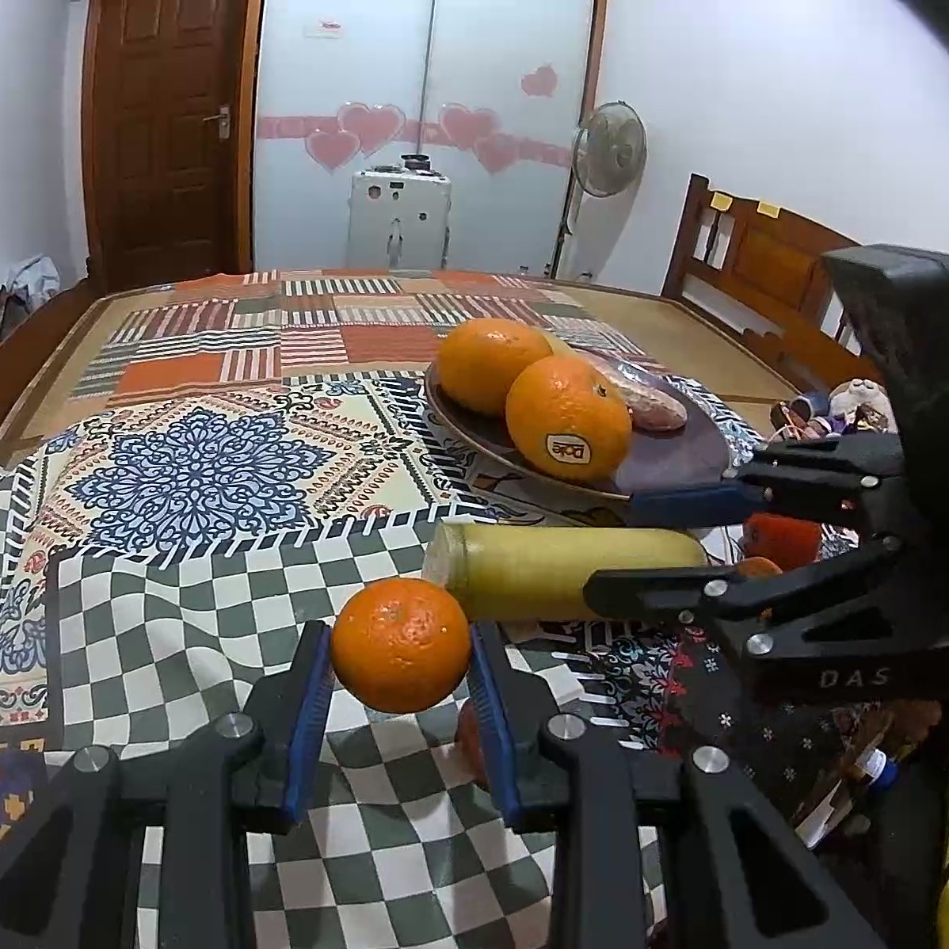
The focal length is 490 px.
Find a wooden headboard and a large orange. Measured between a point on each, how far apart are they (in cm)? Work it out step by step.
Wooden headboard: at (768, 269), depth: about 104.5 cm
Large orange: at (399, 638), depth: about 10.3 cm
Difference across the image: about 136.5 cm
Depth difference = 104.5 - 10.3 = 94.2 cm
Distance = sqrt(difference across the image^2 + depth difference^2) = sqrt(136.5^2 + 94.2^2) = 165.8 cm
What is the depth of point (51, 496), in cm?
21.1
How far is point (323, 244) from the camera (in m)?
1.861
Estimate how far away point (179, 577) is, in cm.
18.7
